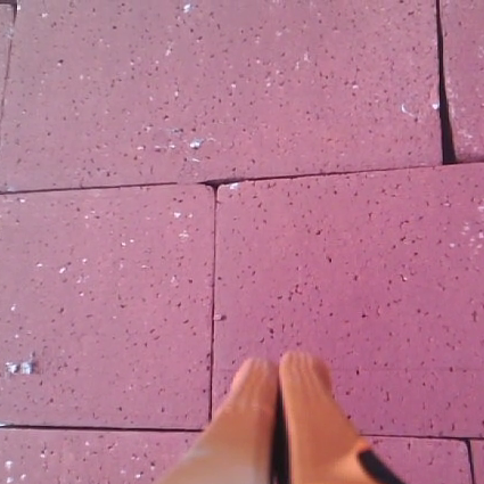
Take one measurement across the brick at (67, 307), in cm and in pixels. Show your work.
Actual size ≈ 11.8 cm
Endpoints: (67, 193), (67, 424)
Size in pixels = 424 - 193 = 231 px
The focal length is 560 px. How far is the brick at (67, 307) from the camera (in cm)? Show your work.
Distance = focal length × actual size / size in pixels = 560 × 11.8 / 231 = 28.6 cm
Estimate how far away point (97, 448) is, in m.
0.27
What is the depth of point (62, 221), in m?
0.30
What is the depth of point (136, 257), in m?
0.28
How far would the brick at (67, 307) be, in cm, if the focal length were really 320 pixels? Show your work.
Distance = focal length × actual size / size in pixels = 320 × 11.8 / 231 = 16.3 cm
